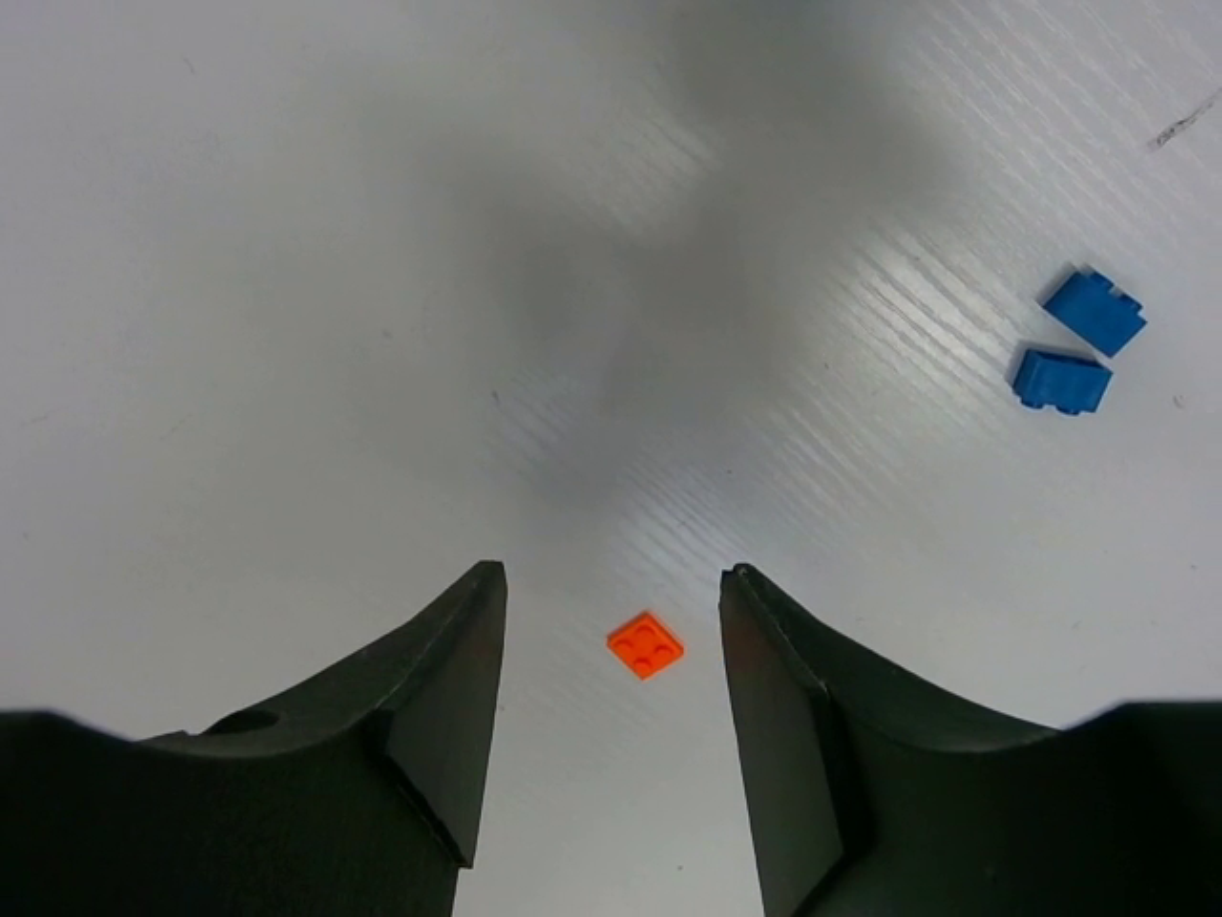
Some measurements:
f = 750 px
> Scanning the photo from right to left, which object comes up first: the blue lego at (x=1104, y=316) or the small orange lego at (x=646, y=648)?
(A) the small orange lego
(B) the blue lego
(B)
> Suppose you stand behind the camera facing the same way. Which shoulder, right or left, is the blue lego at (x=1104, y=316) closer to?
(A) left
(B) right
(B)
